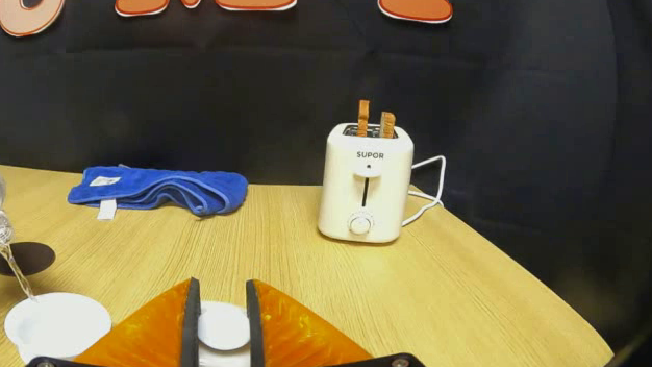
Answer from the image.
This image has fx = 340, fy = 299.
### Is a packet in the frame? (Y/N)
N

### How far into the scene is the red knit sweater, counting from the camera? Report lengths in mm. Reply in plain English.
I don't see the red knit sweater anywhere in the frame.

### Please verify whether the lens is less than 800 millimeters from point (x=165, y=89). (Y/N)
Y

